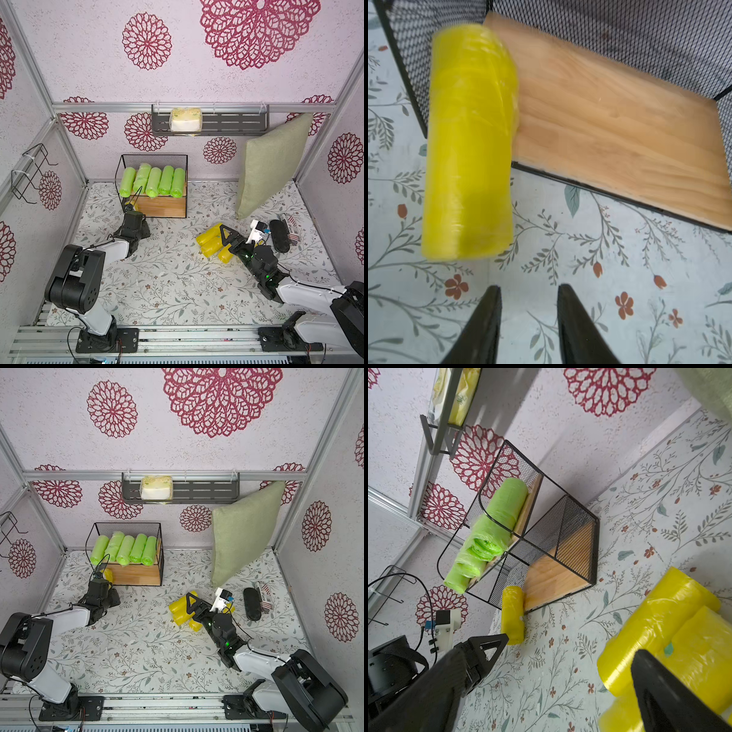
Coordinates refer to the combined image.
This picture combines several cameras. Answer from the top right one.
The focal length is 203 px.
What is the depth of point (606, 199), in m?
0.180
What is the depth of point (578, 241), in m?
0.161
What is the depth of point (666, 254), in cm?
17.3
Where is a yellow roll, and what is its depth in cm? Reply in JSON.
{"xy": [468, 141], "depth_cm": 10.7}
